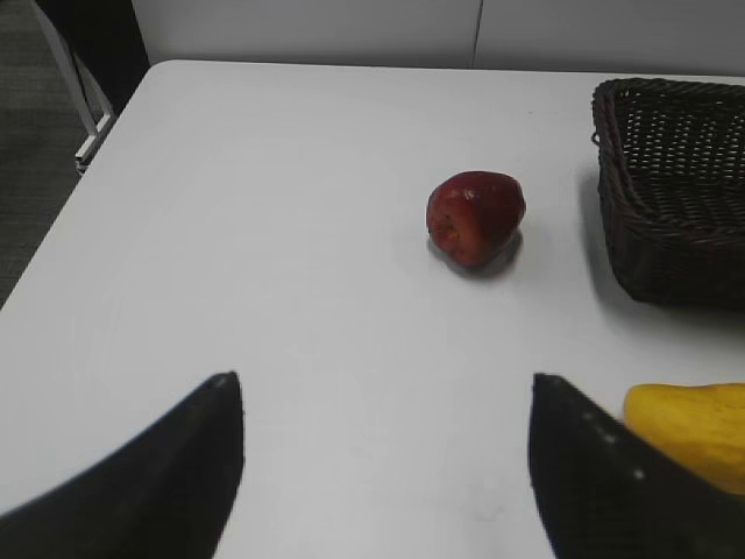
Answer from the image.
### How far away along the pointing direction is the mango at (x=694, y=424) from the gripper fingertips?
approximately 168 mm

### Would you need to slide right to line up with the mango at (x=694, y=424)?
yes

